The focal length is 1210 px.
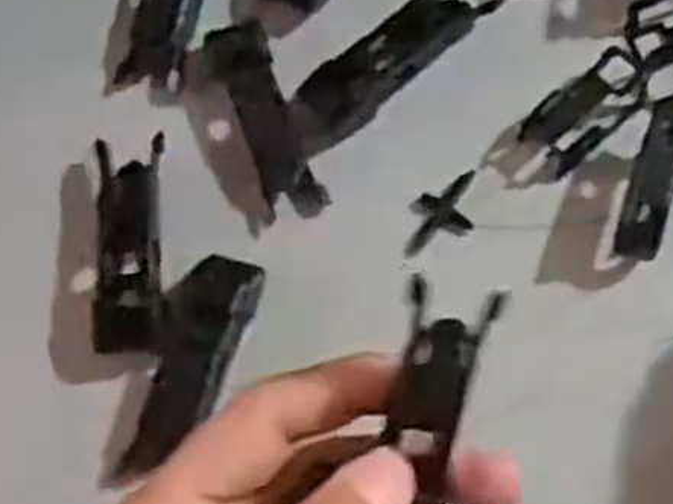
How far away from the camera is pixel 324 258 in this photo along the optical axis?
349 millimetres

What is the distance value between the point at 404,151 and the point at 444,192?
0.017 meters

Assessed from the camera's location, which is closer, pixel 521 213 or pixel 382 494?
pixel 382 494

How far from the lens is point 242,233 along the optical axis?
354 millimetres

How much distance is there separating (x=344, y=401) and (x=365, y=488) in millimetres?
23

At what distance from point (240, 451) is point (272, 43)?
0.156 meters

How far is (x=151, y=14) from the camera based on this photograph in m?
0.384

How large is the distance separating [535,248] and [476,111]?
4.7 cm

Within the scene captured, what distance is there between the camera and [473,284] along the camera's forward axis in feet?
1.116

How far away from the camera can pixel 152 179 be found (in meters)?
0.359

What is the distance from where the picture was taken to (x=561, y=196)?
348 mm

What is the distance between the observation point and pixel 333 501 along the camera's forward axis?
247mm

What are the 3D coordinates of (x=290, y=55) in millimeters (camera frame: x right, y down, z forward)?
(-14, -60, 375)

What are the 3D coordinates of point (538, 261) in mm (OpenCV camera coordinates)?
(57, 3, 341)

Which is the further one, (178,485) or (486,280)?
(486,280)

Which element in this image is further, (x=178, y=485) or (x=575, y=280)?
(x=575, y=280)

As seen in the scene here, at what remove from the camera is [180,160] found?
0.364 meters

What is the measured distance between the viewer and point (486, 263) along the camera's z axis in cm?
34.2

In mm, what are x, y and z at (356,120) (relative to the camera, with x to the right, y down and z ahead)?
(6, -39, 363)

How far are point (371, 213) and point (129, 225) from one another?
69mm

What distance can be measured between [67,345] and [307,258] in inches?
2.82
